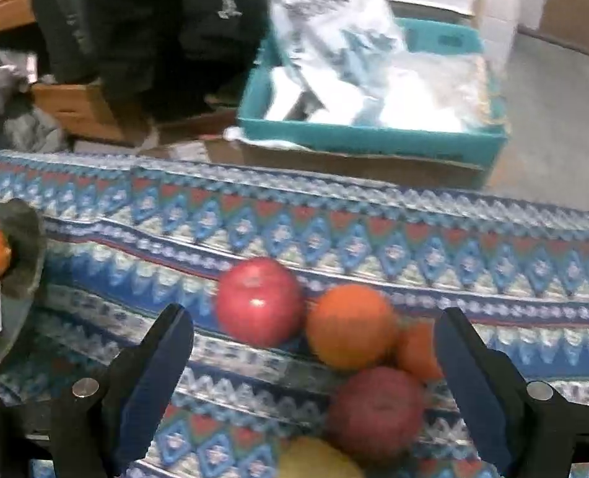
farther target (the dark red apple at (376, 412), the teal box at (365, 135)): the teal box
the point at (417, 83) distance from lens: 44.4 cm
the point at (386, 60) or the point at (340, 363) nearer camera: the point at (340, 363)
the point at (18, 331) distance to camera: 26.5 cm
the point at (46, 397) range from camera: 26.5 cm
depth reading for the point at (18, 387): 28.4 cm
